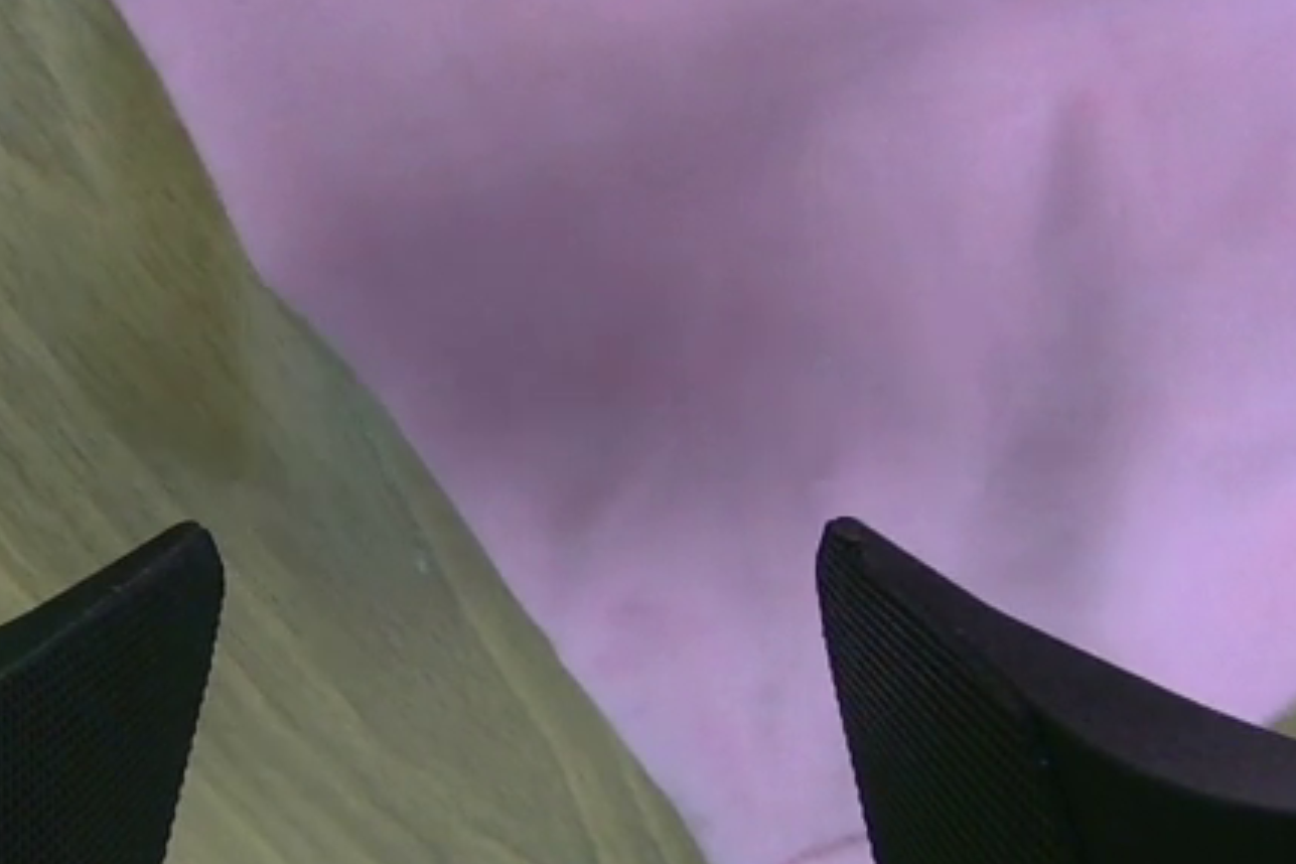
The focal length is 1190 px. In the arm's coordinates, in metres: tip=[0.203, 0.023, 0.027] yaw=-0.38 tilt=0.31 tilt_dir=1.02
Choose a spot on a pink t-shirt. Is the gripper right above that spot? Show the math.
Pink t-shirt: at (928, 98)
Where the gripper would land: (507, 472)
Gap right in the picture ≈ 0.049 m
Gap up in the picture ≈ 0.052 m
Picture right, in the arm's axes = (cos(yaw), sin(yaw)) = (cos(-0.38), sin(-0.38)) = (0.929, -0.371)
Picture up, in the arm's axes = (-sin(yaw), cos(yaw)) = (0.371, 0.929)
Move = gap right × picture right + gap up × picture up = 0.049 × (0.929, -0.371) + 0.052 × (0.371, 0.929) = (0.065, 0.030) m
New position = tip + move = (0.203, 0.023) + (0.065, 0.030) = (0.268, 0.053) m
Length of the move = √(0.065² + 0.030²) = 0.072 m
Lined up (within 0.02 m)? 0.072 ≥ 0.02, so no
